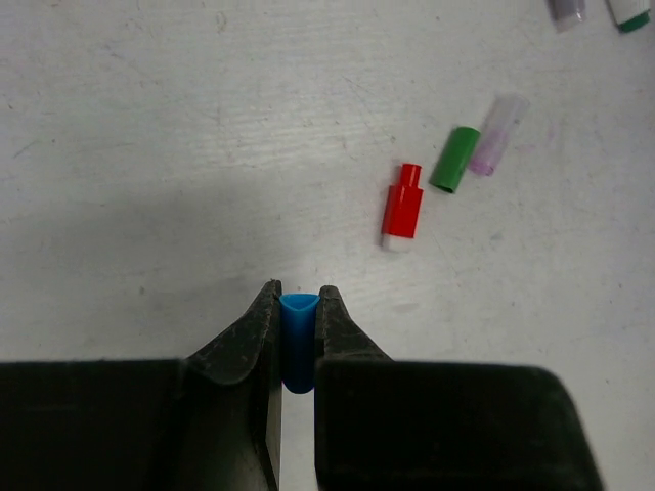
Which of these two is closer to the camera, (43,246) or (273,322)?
(273,322)

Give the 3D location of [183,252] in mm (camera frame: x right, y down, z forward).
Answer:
(-60, 1, 177)

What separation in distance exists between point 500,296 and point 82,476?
0.217 metres

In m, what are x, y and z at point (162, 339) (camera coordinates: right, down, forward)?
(-0.071, 0.040, 0.180)

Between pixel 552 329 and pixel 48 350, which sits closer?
pixel 48 350

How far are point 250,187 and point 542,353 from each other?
0.607ft

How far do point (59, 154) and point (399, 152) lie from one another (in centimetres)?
14.6

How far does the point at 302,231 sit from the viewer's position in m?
0.186

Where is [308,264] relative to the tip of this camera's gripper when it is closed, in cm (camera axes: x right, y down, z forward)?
(0.0, -1.0, 4.0)

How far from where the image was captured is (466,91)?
193 mm

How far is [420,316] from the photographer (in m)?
0.205

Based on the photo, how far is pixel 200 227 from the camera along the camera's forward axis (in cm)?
17.7

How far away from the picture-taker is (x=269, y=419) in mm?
74

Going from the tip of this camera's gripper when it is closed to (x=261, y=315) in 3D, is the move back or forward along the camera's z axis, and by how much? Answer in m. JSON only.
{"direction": "back", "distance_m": 0.039}

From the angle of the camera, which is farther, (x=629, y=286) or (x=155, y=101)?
(x=629, y=286)

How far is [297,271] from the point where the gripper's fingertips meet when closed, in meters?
0.040

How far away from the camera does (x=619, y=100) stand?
0.694 ft

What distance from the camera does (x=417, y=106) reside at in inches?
7.44

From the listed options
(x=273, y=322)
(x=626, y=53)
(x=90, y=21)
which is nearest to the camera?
(x=273, y=322)

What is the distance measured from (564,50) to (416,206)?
0.114 metres

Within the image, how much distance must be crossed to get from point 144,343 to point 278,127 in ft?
0.372

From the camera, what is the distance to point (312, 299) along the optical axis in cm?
12.4

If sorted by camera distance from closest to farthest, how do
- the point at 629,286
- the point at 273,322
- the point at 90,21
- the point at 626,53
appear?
the point at 273,322 < the point at 90,21 < the point at 626,53 < the point at 629,286

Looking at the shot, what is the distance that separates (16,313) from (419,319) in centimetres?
18.2

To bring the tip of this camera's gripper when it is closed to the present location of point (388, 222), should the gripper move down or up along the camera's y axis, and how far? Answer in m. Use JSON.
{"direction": "up", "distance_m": 0.029}

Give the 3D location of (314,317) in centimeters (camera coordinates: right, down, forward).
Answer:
(-0.1, 1.9, 11.4)

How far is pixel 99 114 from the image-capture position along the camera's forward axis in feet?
0.531
